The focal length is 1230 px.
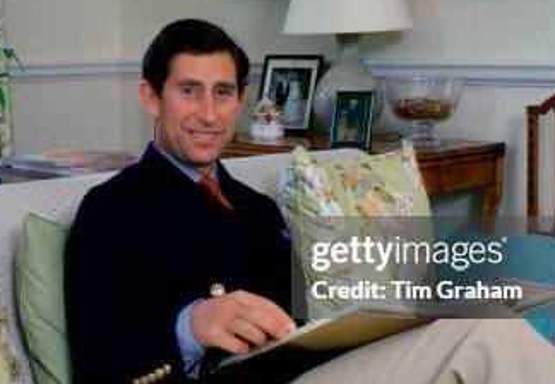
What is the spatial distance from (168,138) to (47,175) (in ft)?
2.81

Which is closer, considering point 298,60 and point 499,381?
point 499,381

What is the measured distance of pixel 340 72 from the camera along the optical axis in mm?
3952

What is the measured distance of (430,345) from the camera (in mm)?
1832

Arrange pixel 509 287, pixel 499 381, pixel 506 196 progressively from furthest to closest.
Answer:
pixel 506 196 > pixel 509 287 > pixel 499 381

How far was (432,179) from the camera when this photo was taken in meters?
3.61

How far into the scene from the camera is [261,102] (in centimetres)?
408

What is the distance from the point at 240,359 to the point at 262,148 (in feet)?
6.86

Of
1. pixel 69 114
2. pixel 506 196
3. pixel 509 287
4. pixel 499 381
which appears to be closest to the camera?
pixel 499 381

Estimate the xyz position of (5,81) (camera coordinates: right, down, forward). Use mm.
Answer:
(-989, -402, 4413)

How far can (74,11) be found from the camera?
4.84 m

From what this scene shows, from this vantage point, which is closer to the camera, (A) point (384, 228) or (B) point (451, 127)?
(A) point (384, 228)

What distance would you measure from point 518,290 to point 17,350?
1.01 meters

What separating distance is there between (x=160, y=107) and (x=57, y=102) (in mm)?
2680

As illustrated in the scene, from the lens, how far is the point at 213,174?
7.39 feet

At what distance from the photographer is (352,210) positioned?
2528 mm

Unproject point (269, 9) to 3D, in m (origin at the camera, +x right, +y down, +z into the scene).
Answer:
(-0.03, -0.67, 4.49)

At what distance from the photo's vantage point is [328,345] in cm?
191

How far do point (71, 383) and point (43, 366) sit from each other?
0.18 feet

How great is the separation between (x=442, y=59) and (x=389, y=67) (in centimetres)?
21

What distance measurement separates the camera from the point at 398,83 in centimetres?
378

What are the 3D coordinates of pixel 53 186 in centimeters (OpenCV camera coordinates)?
(-40, -1, 219)

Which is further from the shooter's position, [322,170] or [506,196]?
[506,196]
